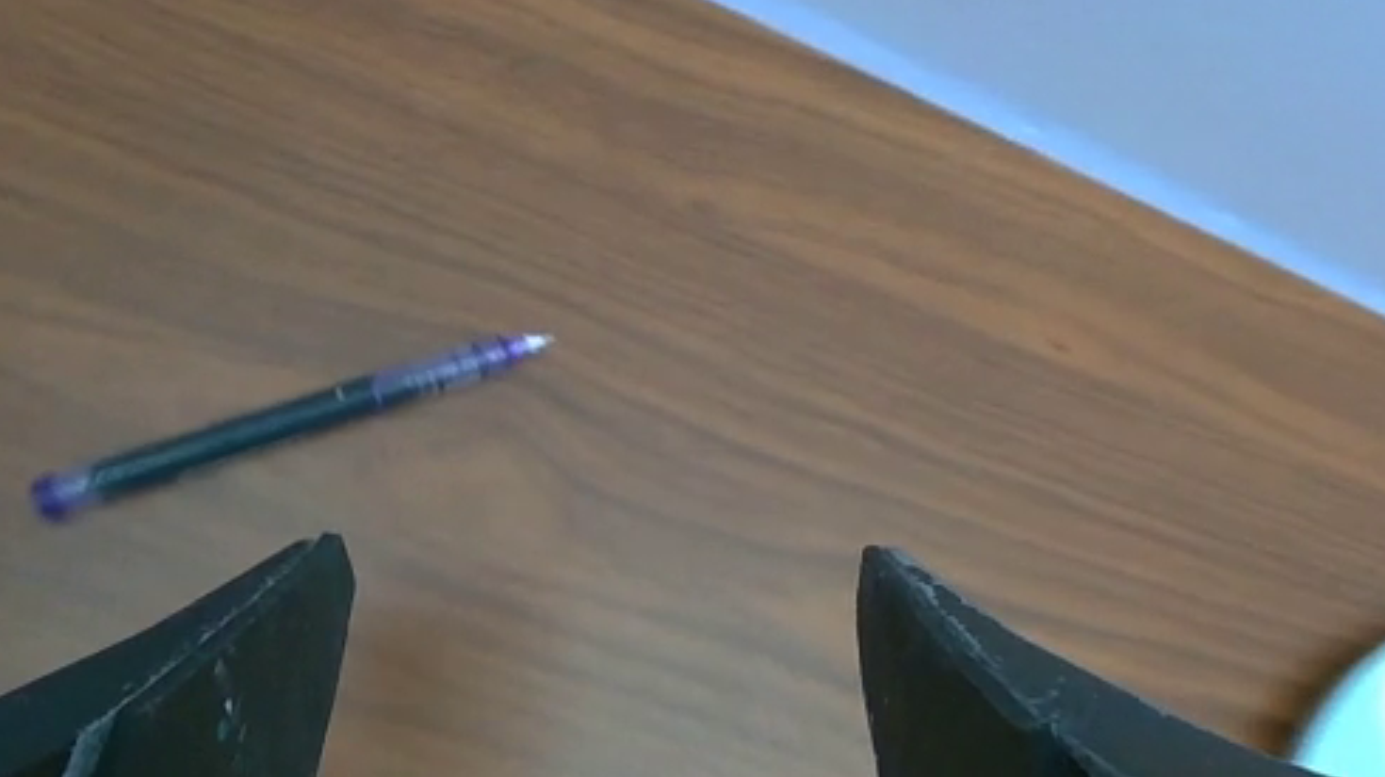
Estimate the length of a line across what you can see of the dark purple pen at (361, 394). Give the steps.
Actual size: about 12.2 cm
Opposite edges: (34, 503), (543, 334)
Size in the image = sqrt((543 - 34)^2 + (503 - 334)^2) = 536 px
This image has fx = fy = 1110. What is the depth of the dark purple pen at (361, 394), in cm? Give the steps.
Distance = focal length * actual size / size in the image = 1110 * 12.2 / 536 = 25.3 cm
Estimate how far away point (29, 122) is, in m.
0.261
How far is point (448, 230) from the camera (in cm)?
28.5
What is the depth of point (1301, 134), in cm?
31.4
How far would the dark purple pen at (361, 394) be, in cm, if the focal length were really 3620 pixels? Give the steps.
Distance = focal length * actual size / size in the image = 3620 * 12.2 / 536 = 82.4 cm
